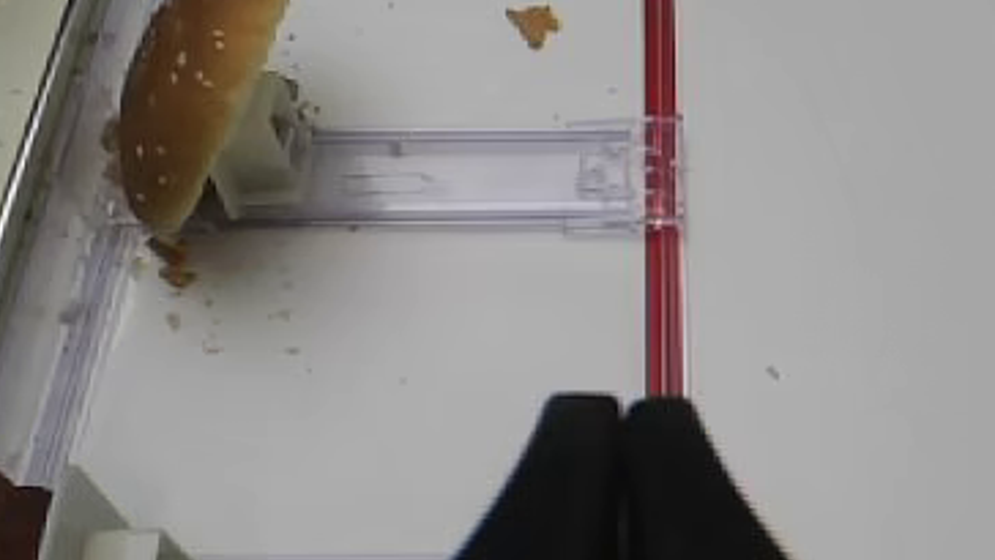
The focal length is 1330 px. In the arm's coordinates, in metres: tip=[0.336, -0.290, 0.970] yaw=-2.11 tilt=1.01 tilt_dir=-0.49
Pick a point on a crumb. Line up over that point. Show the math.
Crumb: pixel (537, 23)
Where the gripper would land: below the image
Error right in the image ≈ -0.043 m
Error up in the image ≈ 0.249 m
Image right, in the arm's axes = (cos(yaw), sin(yaw)) = (cos(-2.11), sin(-2.11)) = (-0.513, -0.858)
Image up, in the arm's axes = (-sin(yaw), cos(yaw)) = (0.858, -0.513)
Move = error right × image right + error up × image up = -0.043 × (-0.513, -0.858) + 0.249 × (0.858, -0.513) = (0.236, -0.091) m
Goal = tip + move = (0.336, -0.290) + (0.236, -0.091) = (0.572, -0.381) m
Distance to move = √(0.236² + (-0.091)²) = 0.253 m
Lined up to begin with (within 0.02 m)? 0.253 ≥ 0.02, so no
